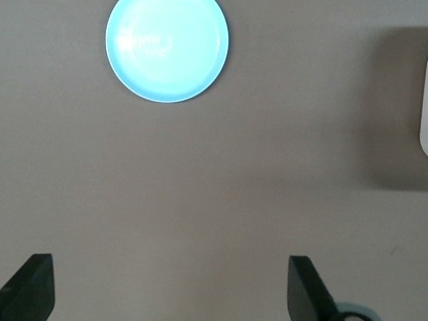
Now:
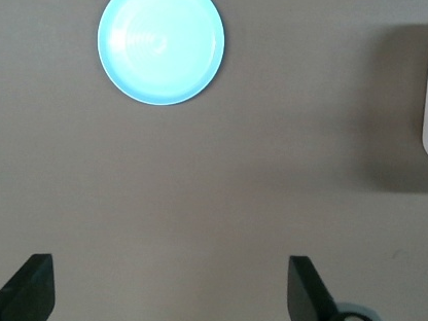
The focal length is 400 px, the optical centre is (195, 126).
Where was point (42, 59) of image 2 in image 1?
[51, 57]
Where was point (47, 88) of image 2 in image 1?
[56, 86]
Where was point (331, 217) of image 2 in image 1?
[331, 214]
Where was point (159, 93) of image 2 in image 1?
[165, 91]
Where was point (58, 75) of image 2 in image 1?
[66, 73]
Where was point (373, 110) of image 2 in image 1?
[373, 110]
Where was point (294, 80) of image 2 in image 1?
[296, 80]
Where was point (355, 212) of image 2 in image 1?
[354, 209]
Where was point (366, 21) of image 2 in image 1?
[366, 23]
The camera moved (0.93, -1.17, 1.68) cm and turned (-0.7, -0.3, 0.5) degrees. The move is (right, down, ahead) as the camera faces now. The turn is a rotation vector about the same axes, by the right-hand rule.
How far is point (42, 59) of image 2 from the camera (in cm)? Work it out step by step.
Match in image 1: (51, 57)
Lens distortion: small
Without the rotation = (51, 57) rotated by (0.7, 0.3, -0.5) degrees = (52, 53)
Disparity in x = 52 - 42 = 10 px
Pixels from centre = 52 - 195 = -143 px
Depth = (focal length * move right - pixels from centre * move ahead) / disparity = (400 * 0.93 - (-143) * 1.68) / 10 = (372 - (-240.24)) / 10 = 612.24 / 10 = 61.2 cm
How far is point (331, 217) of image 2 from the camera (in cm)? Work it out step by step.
Match in image 1: (331, 214)
Lens distortion: small
Without the rotation = (331, 214) rotated by (0.7, 0.3, -0.5) degrees = (334, 208)
Disparity in y = 208 - 217 = -9 px, too small to triangulate
Depth by eye: about 63.1 cm
